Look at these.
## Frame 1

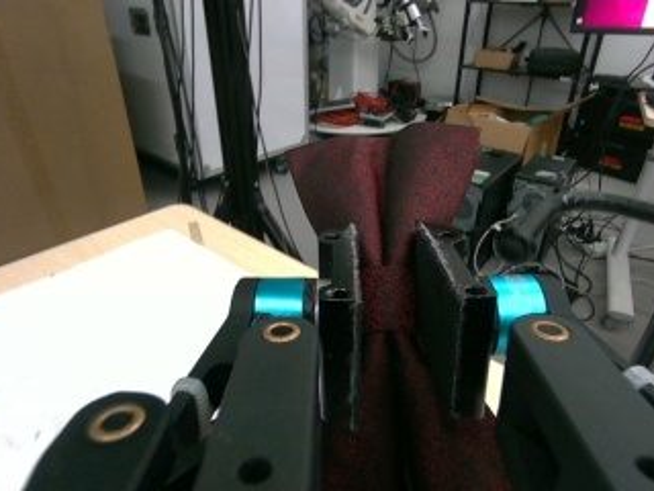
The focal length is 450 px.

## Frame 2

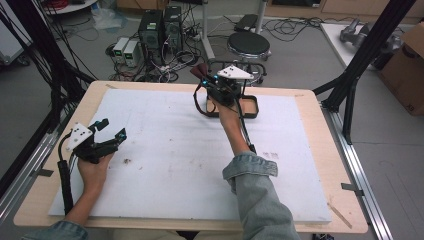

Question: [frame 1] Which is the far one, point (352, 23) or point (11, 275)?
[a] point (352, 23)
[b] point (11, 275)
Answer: a

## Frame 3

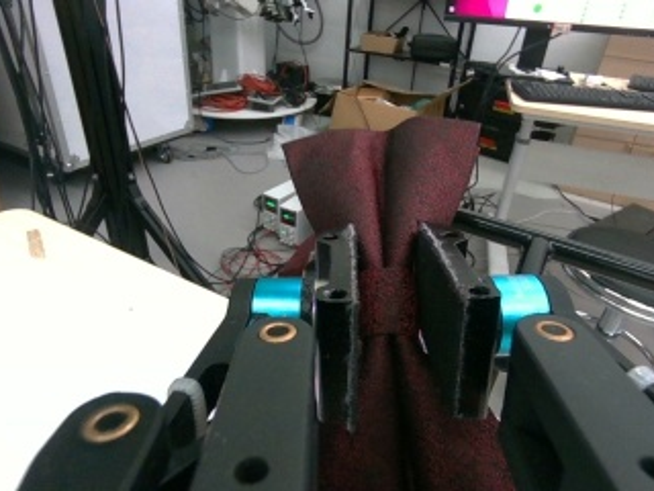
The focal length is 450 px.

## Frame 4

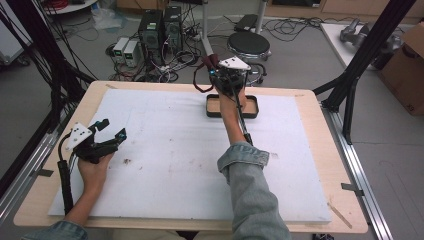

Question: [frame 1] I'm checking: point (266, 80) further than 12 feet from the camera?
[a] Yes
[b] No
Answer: b

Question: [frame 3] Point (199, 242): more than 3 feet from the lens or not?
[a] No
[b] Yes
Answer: b

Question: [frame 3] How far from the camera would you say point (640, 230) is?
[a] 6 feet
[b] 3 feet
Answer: a

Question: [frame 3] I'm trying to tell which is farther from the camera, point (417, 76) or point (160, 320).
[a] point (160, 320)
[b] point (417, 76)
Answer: b

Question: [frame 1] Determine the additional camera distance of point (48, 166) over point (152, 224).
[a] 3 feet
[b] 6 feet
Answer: a

